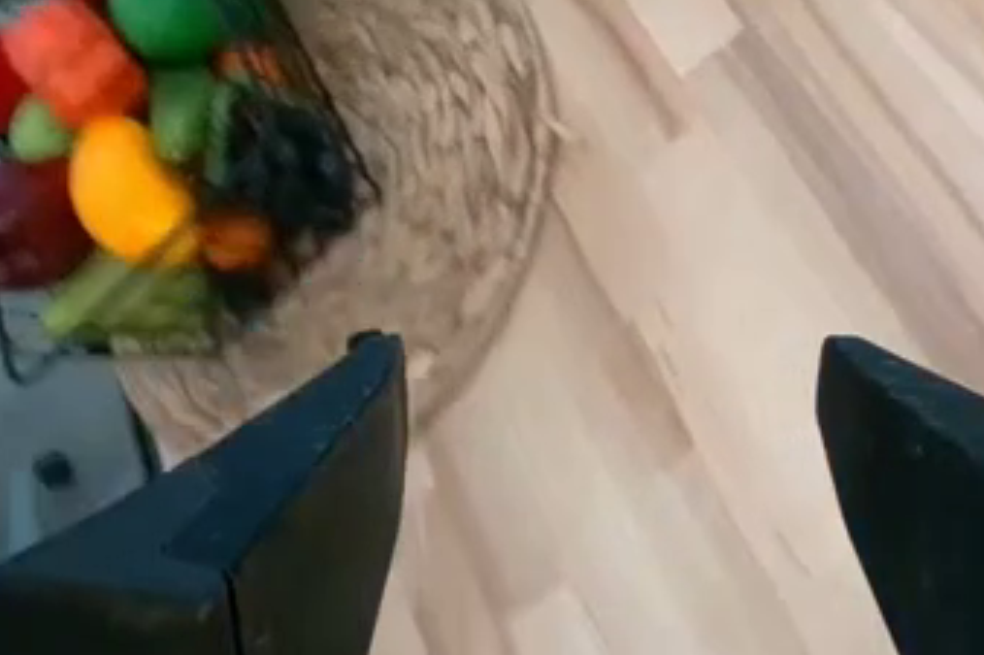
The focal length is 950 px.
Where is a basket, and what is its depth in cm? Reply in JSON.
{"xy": [283, 184], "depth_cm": 49.6}
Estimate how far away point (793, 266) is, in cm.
44.3
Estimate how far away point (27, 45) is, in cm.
49.7
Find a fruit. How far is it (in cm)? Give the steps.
Pixel: (10, 234)
Edge pixels: (14, 164), (14, 286)
Span in pixels = 286 − 164 = 122 px
Actual span ≈ 6.7 cm
Distance from the camera = focal length × actual span ÷ span in pixels = 950 × 6.7 ÷ 122 = 52.2 cm
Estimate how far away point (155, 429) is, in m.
0.62
